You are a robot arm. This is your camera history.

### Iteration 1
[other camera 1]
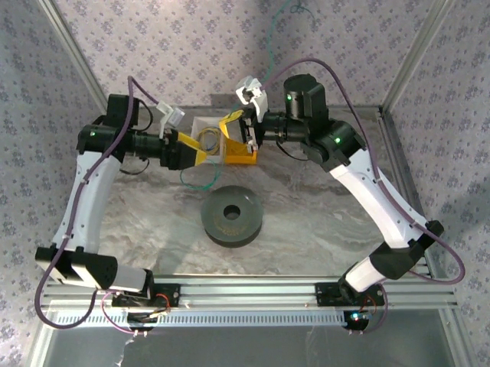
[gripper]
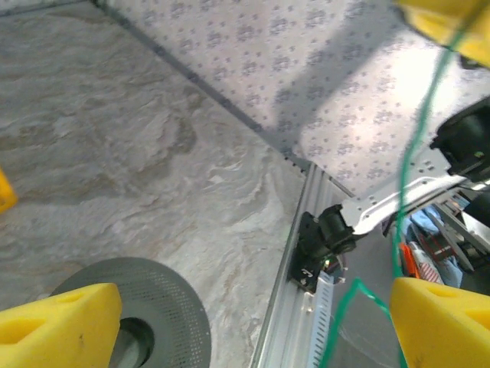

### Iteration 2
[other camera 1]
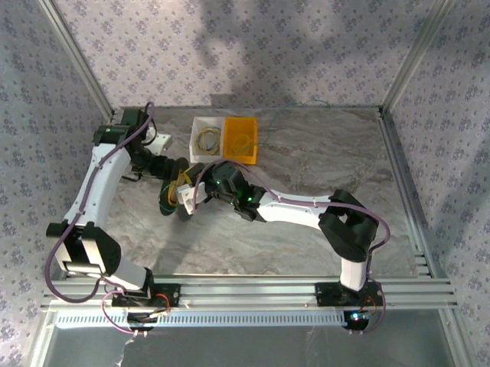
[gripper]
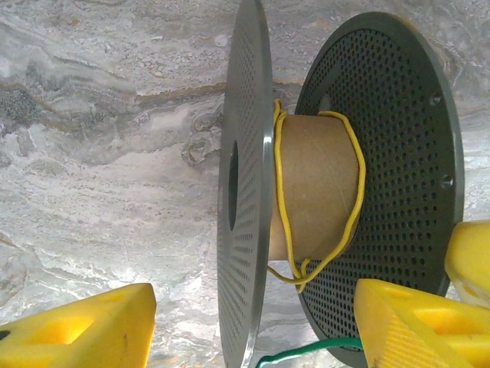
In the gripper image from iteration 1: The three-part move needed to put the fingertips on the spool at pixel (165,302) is 10.8 cm left, 22.4 cm down and 20.5 cm forward.
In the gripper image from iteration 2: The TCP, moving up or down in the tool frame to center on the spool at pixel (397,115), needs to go 4.3 cm up.
